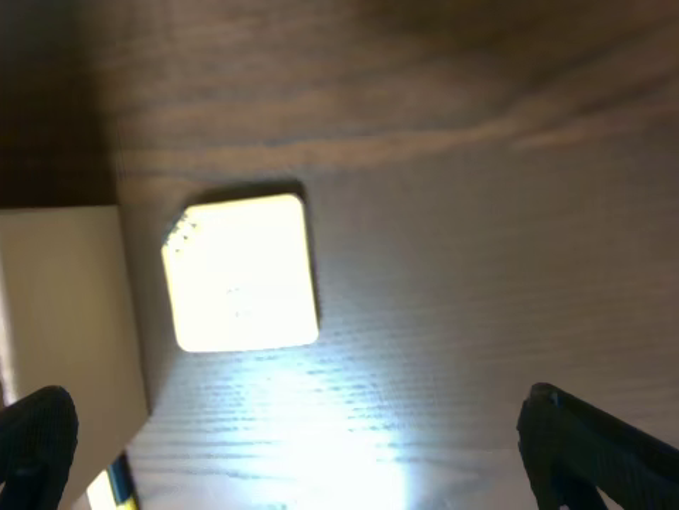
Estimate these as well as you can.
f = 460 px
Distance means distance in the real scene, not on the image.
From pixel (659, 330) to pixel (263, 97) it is 9 in.
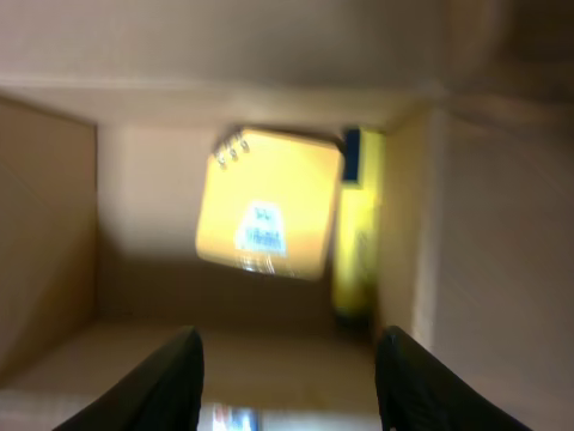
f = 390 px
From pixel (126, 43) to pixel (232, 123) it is 3 in.
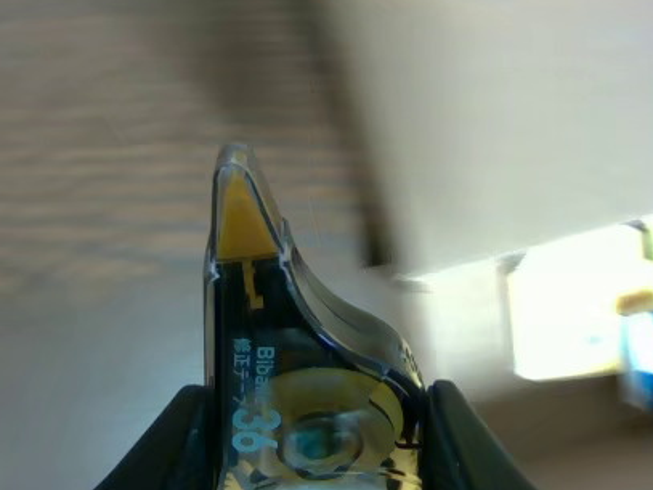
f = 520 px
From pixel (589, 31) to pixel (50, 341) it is 12 in.
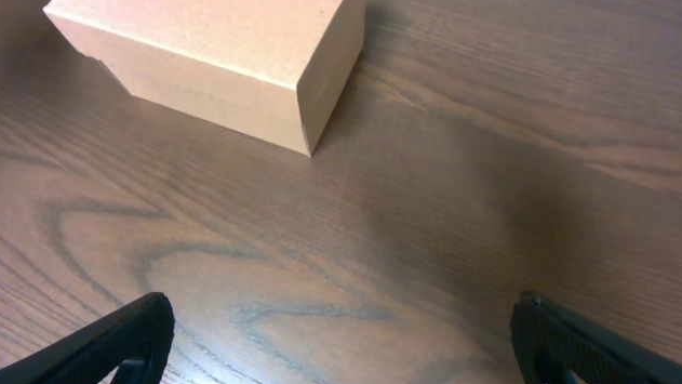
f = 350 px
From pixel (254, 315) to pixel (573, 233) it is 10 in.
